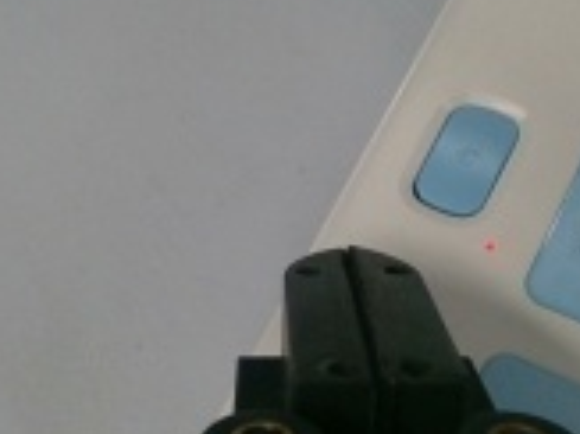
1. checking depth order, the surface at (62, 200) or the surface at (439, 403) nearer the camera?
The surface at (439, 403).
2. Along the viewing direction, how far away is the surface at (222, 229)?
15.8 centimetres.
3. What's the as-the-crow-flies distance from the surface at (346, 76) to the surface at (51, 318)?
8.0 centimetres.
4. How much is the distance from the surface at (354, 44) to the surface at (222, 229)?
4.8 centimetres.
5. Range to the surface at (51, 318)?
16.2 centimetres.
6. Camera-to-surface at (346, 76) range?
16.4 centimetres.
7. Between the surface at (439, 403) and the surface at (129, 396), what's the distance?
9.5 centimetres.
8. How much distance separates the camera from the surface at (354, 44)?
16.7 centimetres.
